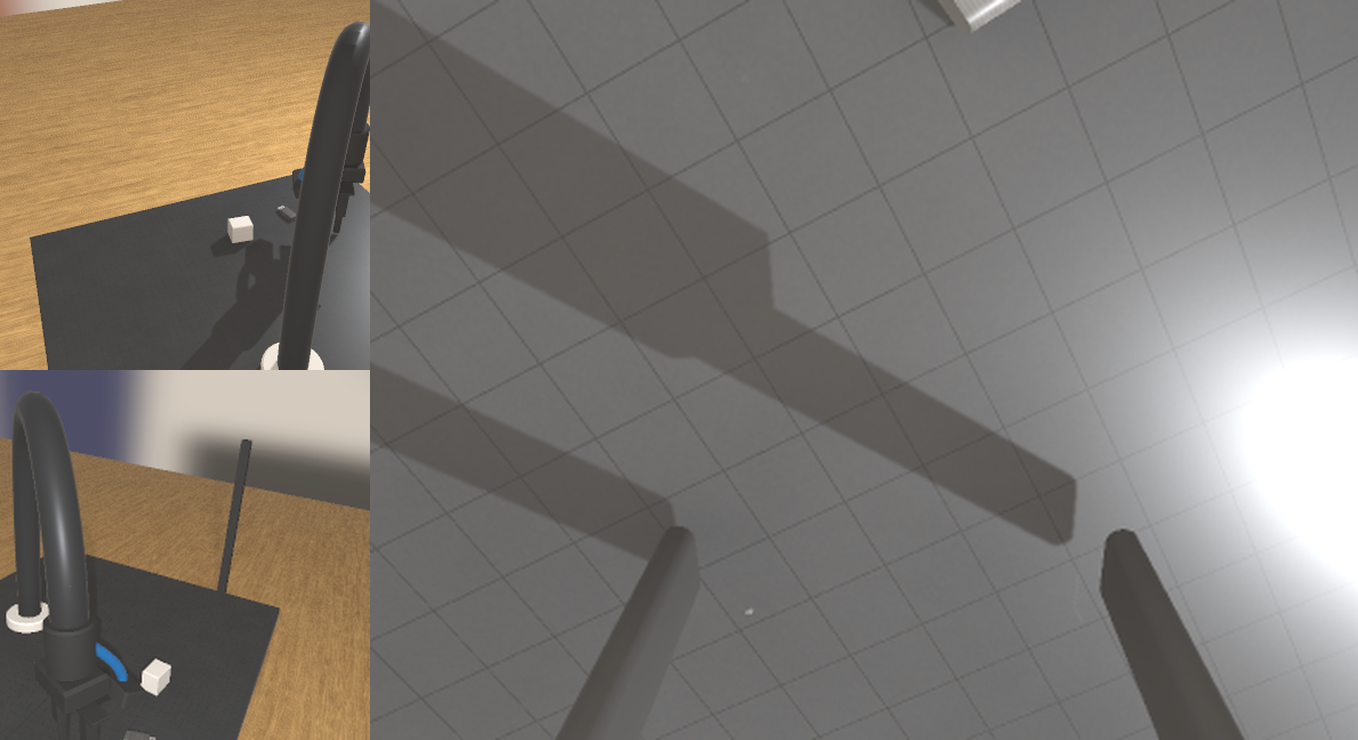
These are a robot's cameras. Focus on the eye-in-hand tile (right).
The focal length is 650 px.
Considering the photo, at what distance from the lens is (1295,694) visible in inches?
4.60

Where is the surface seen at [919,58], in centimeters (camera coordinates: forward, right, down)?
(7.5, 0.7, -3.9)

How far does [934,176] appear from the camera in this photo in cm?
8.1

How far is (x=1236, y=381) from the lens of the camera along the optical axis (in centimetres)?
9.2

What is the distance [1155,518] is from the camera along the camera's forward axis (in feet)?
0.335

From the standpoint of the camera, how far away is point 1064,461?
3.86 inches

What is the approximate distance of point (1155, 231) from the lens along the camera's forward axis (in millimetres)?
84

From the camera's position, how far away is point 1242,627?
0.364 feet

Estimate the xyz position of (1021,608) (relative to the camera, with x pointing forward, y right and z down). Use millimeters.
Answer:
(109, 27, 38)

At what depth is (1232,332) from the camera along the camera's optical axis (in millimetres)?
90

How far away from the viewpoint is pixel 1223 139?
7.9cm
